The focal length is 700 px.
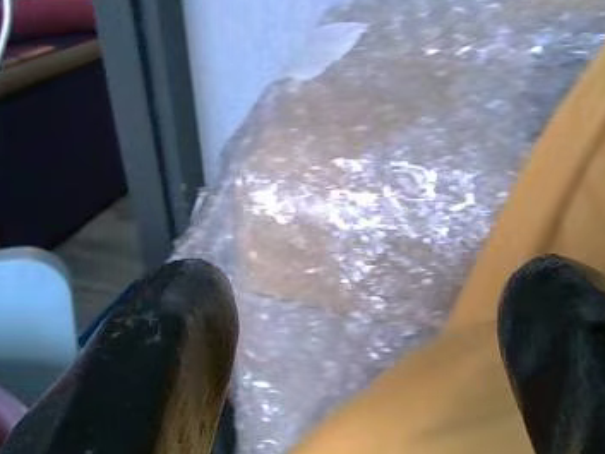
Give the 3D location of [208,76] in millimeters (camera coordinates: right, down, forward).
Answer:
(-113, -181, 837)

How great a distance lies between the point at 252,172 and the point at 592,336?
165 millimetres

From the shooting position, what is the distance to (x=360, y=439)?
7.83 inches

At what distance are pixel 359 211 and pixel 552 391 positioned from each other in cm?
13.0

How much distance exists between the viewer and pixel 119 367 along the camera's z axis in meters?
0.070

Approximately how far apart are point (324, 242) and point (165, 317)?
0.459 feet

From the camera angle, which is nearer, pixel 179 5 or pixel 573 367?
pixel 573 367

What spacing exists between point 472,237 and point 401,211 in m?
0.022

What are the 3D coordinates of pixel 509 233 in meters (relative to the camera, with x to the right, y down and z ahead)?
(0.057, 0.002, 0.187)

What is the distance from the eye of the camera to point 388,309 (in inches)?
8.36

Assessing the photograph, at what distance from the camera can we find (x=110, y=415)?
2.55 inches

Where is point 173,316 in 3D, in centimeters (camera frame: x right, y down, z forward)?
(-1.5, 1.0, 8.0)

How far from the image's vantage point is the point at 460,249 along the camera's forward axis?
19.9 cm

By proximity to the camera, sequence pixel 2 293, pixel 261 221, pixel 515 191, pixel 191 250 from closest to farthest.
pixel 515 191 → pixel 261 221 → pixel 191 250 → pixel 2 293

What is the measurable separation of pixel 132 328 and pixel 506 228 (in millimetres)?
133

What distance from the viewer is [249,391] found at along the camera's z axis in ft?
0.844

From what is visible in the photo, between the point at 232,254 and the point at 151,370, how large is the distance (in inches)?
6.77

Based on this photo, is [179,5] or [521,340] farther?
[179,5]

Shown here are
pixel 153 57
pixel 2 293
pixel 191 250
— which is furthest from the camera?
pixel 153 57

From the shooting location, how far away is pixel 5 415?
1.538 ft

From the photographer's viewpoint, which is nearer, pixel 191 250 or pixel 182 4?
pixel 191 250

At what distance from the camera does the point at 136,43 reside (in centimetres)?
77.9

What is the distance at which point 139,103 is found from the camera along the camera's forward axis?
812 mm
